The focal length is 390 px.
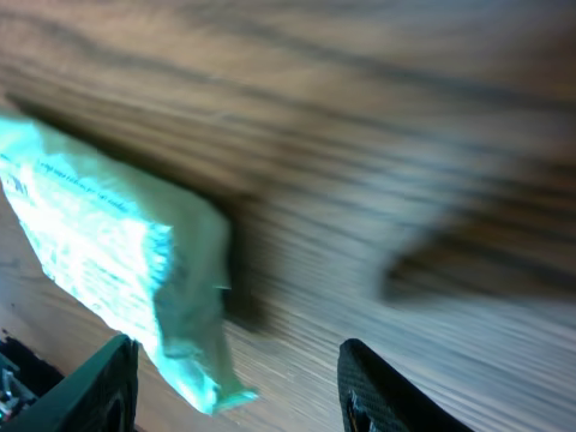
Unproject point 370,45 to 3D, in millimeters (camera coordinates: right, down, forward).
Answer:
(14, -30, 70)

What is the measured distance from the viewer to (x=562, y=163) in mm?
68

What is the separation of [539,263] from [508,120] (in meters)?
0.030

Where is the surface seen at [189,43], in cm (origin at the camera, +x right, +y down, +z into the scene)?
(-2.3, -3.9, 8.6)

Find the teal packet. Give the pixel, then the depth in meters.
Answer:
(108, 257), 0.108 meters

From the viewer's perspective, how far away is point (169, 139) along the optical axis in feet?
0.351

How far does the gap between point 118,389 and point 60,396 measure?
0.037 ft

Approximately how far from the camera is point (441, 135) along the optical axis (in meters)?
0.073

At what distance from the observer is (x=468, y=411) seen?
4.43 inches

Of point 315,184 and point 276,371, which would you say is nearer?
point 315,184

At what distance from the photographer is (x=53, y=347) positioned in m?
0.337

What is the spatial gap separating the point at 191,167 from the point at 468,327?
0.268 feet

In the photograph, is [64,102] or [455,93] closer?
[455,93]

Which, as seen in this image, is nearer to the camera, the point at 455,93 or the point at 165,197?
the point at 455,93

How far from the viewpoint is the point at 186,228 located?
0.101 metres

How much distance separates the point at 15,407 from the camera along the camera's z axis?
0.428 meters

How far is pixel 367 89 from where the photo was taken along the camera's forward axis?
0.074 metres

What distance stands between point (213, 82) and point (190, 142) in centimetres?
2.1
